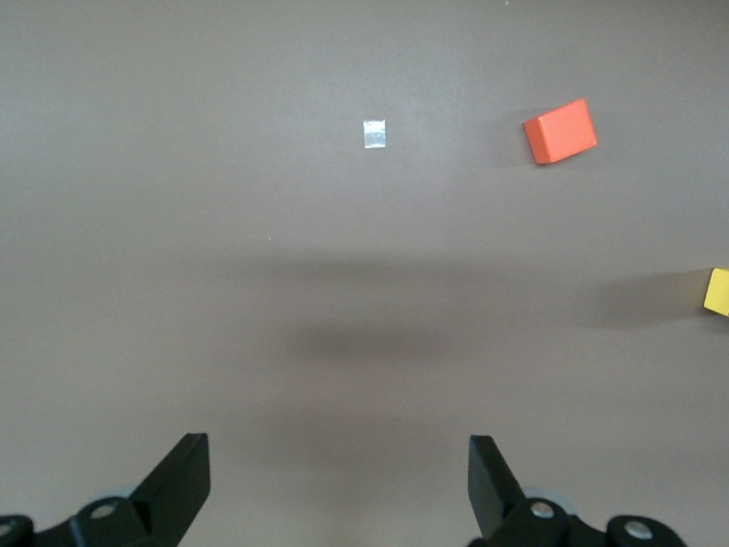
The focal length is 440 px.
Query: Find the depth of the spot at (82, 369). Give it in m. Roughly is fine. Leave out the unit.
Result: 0.58
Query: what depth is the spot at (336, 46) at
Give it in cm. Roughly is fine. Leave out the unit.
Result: 48
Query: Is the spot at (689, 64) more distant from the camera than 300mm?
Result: yes
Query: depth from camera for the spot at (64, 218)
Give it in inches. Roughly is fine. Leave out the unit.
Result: 21
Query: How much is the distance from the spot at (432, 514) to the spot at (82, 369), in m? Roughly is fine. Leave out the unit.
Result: 0.52
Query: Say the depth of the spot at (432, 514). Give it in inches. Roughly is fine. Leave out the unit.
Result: 24
